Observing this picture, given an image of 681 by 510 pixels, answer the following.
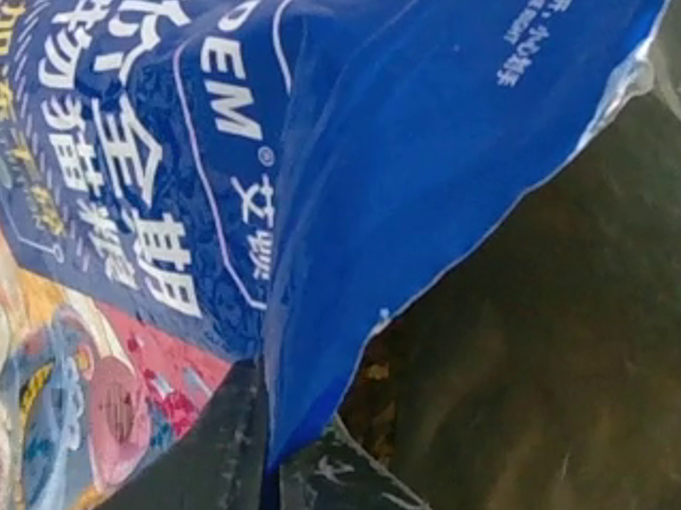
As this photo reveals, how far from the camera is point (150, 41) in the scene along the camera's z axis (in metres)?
0.156

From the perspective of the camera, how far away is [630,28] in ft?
0.358

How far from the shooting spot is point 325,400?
0.107m

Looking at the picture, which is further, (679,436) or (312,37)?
(679,436)

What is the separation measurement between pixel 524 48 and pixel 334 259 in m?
0.035

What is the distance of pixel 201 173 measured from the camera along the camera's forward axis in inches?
5.74

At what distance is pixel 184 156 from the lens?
0.148 m

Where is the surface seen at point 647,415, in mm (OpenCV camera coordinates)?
(62, 33, 190)

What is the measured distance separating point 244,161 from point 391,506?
0.218 feet

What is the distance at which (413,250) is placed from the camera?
0.110 meters

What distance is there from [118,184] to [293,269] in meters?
0.064

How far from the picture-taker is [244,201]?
140 mm

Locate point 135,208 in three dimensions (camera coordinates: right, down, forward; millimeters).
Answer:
(-37, -8, 163)

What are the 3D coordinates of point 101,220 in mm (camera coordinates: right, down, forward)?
(-46, -7, 175)

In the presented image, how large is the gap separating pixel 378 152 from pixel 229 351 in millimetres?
52

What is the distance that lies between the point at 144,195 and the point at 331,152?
0.181 feet

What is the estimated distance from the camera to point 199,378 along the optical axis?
0.159 metres

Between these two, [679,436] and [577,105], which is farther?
[679,436]

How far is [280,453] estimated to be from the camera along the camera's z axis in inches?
3.98

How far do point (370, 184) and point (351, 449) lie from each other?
32 mm
